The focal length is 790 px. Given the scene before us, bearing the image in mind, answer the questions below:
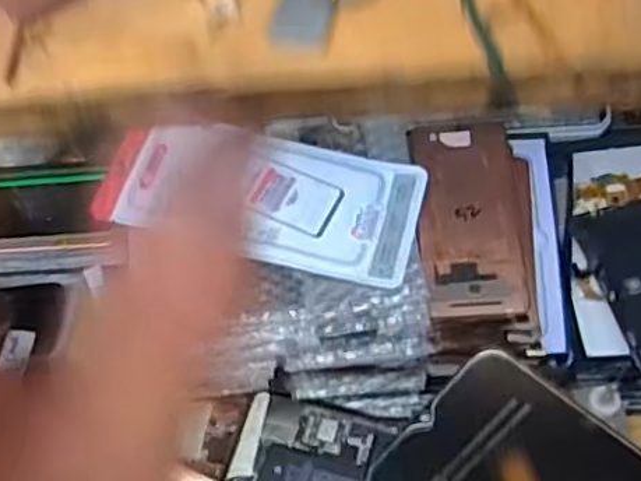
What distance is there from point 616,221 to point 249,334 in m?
0.291

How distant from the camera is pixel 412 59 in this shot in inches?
8.66

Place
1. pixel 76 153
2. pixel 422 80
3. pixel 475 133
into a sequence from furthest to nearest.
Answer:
pixel 76 153 > pixel 475 133 > pixel 422 80

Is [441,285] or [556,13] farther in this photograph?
[441,285]

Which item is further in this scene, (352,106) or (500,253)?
(500,253)

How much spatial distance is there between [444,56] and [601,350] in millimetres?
382

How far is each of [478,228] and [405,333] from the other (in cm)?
9.8

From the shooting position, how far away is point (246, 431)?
54.3 cm

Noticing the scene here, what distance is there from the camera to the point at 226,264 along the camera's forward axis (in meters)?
0.504

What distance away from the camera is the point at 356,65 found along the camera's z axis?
22.0 centimetres

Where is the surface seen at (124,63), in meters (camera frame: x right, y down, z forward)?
(-0.056, -0.051, 0.229)

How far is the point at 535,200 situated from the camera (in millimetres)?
559

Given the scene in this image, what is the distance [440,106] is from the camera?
0.228 metres

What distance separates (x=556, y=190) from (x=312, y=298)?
0.201 m

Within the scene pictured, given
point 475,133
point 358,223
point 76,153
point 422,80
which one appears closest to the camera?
point 422,80

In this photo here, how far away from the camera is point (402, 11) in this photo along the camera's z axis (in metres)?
0.229

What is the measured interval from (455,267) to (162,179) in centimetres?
20.6

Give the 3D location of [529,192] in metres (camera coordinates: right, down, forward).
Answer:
(0.150, -0.035, 0.564)

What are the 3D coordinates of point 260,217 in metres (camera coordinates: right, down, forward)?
(-0.039, -0.015, 0.521)

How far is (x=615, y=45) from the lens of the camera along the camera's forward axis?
0.215m

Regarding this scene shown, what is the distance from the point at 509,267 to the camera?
1.731 ft

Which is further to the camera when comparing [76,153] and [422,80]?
[76,153]

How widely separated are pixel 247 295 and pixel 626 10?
0.323 m
